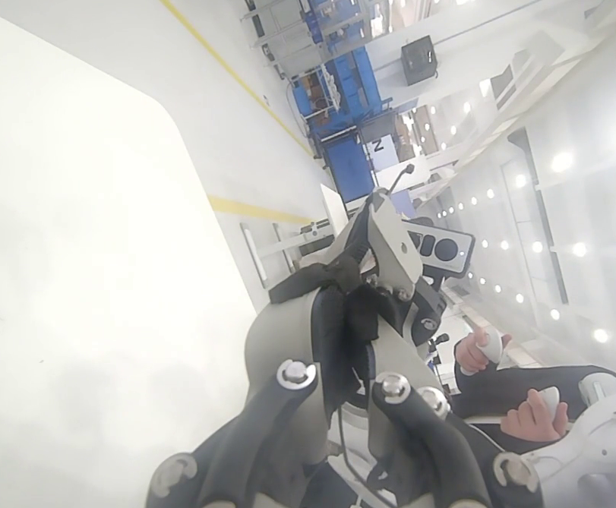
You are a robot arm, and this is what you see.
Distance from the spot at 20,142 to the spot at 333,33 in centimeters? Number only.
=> 550
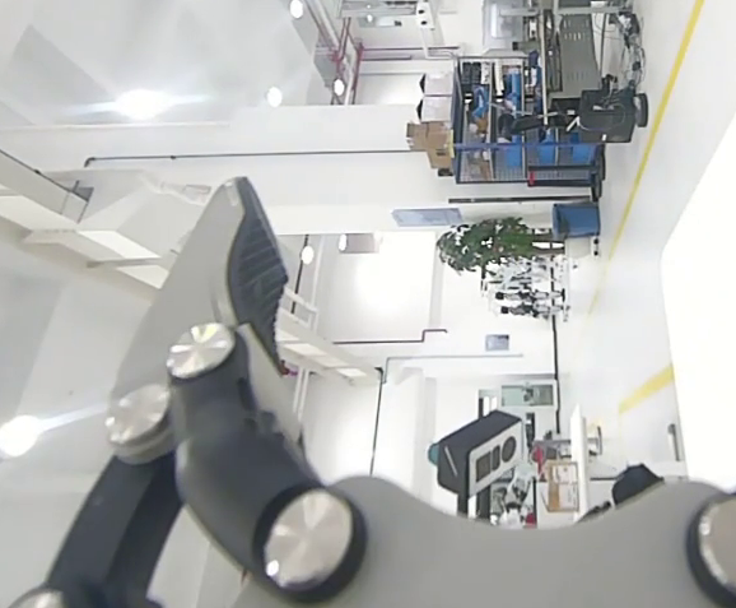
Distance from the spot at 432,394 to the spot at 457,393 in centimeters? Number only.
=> 32
